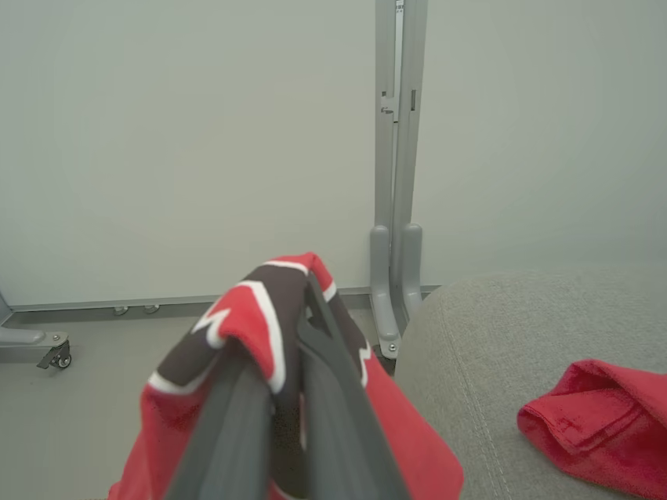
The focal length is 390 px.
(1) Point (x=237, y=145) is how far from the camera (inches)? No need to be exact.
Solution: approximately 28 in
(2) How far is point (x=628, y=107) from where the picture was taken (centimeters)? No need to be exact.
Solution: approximately 72 cm
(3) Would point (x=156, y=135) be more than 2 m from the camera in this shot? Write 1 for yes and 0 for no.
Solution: 0
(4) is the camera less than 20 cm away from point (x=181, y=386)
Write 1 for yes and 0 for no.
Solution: 1
